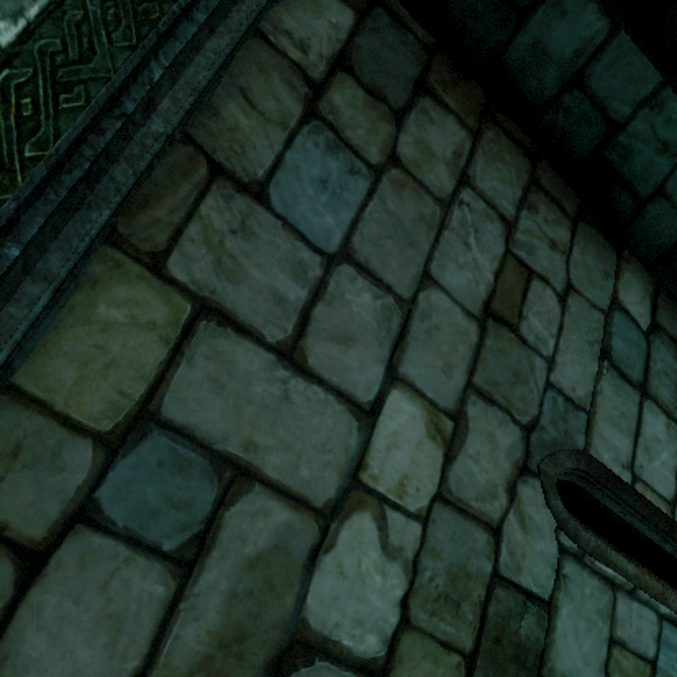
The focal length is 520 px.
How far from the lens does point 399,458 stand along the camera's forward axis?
170 centimetres

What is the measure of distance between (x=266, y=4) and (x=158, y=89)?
0.61 m

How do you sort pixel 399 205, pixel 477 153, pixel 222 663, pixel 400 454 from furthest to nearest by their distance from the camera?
pixel 477 153, pixel 399 205, pixel 400 454, pixel 222 663

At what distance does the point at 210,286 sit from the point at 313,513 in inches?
28.1

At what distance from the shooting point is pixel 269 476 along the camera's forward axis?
1.42 meters

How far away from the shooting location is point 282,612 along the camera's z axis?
1341mm

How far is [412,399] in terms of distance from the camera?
5.86ft

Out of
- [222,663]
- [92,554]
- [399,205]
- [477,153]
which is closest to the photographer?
[92,554]

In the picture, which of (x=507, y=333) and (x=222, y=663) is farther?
(x=507, y=333)

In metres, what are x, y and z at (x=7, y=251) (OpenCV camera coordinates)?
(-0.71, -0.18, 1.08)

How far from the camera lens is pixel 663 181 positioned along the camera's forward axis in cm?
272

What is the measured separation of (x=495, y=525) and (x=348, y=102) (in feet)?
5.23

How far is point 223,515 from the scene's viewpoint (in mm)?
1328

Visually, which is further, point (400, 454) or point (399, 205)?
point (399, 205)

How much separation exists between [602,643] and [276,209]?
2006 millimetres

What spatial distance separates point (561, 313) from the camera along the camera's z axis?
2388 mm

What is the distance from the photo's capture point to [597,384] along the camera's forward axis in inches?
95.2

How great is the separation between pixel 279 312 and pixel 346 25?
1.19 meters

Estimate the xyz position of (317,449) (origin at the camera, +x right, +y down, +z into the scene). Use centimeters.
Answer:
(-7, 33, 153)

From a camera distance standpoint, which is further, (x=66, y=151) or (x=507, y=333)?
(x=507, y=333)

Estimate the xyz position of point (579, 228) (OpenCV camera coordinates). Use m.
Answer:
(1.12, -0.50, 2.64)

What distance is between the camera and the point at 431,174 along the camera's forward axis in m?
2.13

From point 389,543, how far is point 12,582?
103 centimetres
